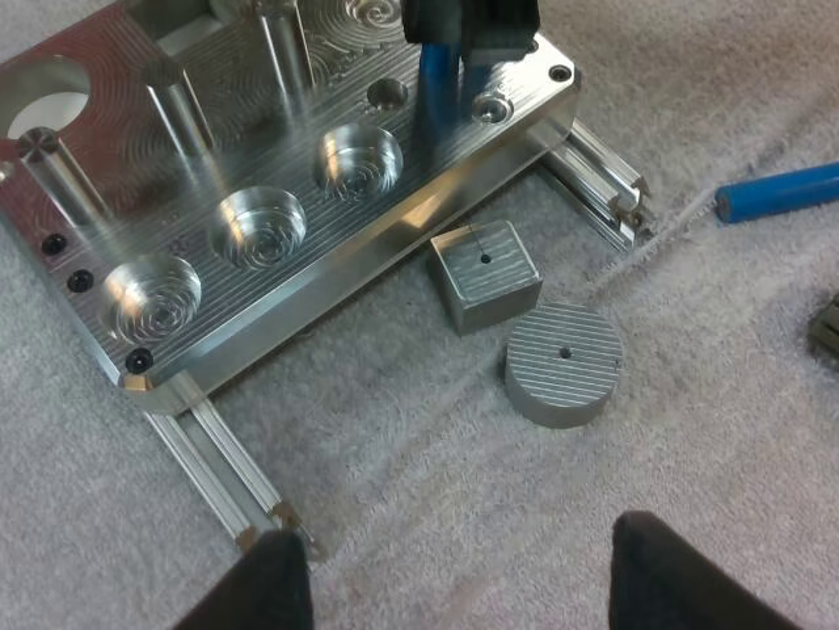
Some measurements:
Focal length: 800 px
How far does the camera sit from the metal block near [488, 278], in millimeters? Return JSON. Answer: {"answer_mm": 356}
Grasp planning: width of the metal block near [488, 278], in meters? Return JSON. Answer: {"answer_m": 0.043}
